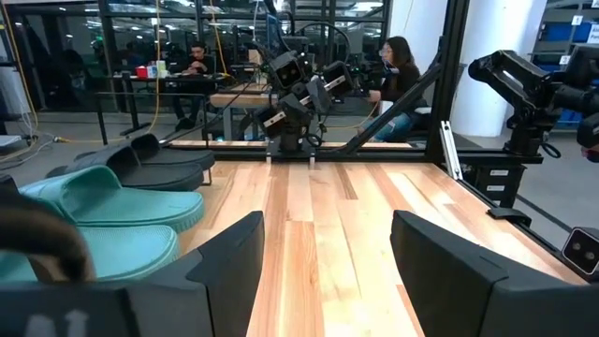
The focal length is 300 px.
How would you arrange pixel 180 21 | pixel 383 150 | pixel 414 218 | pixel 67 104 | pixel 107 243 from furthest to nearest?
pixel 67 104, pixel 180 21, pixel 383 150, pixel 107 243, pixel 414 218

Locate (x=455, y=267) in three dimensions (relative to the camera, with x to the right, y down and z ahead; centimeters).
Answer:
(3.4, 2.1, 6.7)

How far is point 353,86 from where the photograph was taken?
22.63 inches

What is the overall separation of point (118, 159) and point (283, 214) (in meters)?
0.278

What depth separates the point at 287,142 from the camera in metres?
0.765

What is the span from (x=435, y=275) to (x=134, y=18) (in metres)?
5.046

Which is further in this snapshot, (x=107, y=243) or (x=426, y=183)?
(x=426, y=183)

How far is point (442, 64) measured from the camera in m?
0.701

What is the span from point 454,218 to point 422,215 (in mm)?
51

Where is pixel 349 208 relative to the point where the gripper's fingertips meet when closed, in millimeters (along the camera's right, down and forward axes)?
(75, 45, 428)

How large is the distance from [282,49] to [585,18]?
209.69 inches

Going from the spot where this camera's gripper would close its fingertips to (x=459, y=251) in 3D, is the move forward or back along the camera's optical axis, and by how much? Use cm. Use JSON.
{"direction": "back", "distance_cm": 3.9}

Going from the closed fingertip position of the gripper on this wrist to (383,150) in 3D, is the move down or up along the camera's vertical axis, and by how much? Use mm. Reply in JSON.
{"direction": "up", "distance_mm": 78}

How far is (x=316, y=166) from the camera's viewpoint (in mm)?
746

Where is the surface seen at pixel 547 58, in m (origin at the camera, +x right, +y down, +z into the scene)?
(3.384, -1.563, 4.129)

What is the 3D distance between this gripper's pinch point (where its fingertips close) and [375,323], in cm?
24.4

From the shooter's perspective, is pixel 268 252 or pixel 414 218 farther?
pixel 268 252

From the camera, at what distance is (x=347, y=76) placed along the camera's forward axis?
56.1cm

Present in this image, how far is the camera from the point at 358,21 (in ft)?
13.340

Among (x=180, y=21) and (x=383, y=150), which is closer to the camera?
(x=383, y=150)

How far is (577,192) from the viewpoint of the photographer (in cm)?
279.3

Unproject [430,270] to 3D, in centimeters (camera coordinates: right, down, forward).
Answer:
(3.3, 2.5, 7.6)

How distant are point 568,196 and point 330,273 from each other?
10.895 feet

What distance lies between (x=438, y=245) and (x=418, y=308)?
23 mm

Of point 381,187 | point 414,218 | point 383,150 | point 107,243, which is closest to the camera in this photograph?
point 414,218

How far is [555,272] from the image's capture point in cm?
38.1

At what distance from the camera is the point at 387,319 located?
0.309m
